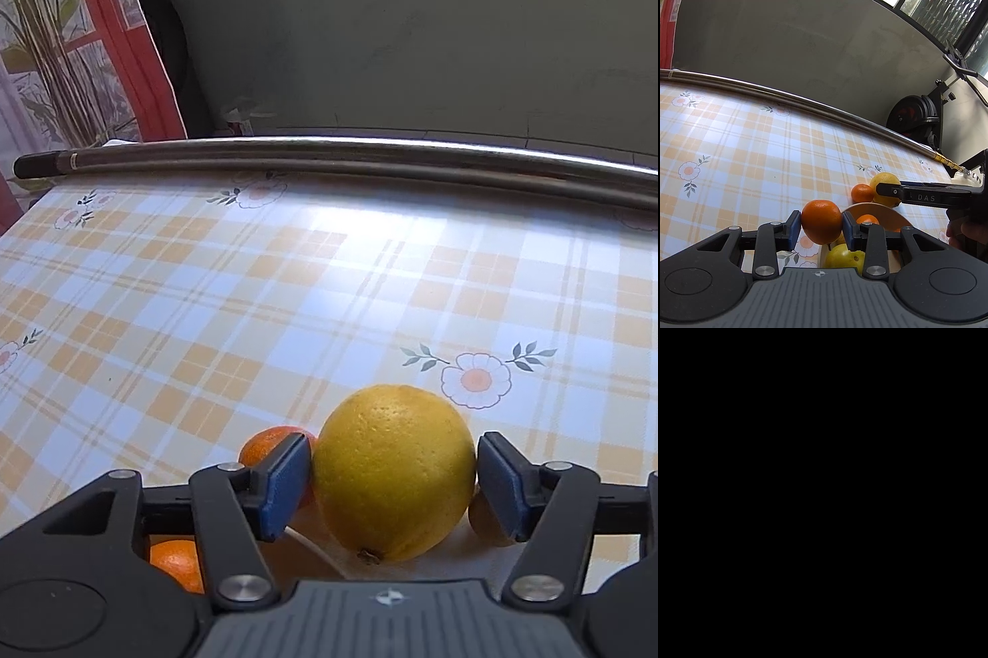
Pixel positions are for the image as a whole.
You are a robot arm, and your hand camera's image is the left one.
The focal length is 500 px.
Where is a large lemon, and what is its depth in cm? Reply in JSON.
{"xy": [393, 470], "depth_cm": 12.7}
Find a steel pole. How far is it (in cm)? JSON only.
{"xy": [460, 158], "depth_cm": 30.6}
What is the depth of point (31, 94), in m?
0.613
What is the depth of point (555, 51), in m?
1.058
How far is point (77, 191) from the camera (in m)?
0.435
